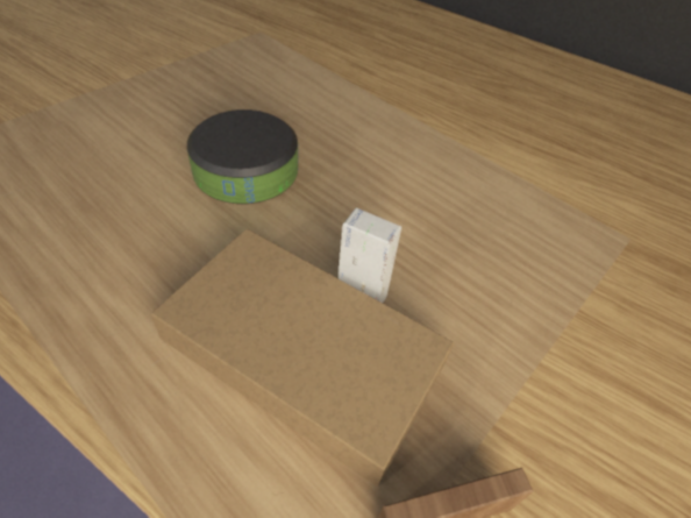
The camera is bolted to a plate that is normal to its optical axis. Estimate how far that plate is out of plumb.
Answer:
50°.
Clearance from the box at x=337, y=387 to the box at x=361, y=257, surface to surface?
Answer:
0.6 cm.
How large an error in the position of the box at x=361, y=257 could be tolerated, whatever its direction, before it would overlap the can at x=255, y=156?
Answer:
9.4 cm.
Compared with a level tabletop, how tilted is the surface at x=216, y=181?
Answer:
90°.
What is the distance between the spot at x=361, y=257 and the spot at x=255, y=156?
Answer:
13.1 cm.
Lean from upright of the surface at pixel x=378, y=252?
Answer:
0°.
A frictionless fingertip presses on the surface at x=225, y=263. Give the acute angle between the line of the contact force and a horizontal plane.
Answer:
90°.
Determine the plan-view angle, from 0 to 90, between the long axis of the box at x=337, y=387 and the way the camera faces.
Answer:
62°.
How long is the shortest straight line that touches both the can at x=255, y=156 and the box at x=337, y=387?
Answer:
4.8 cm.
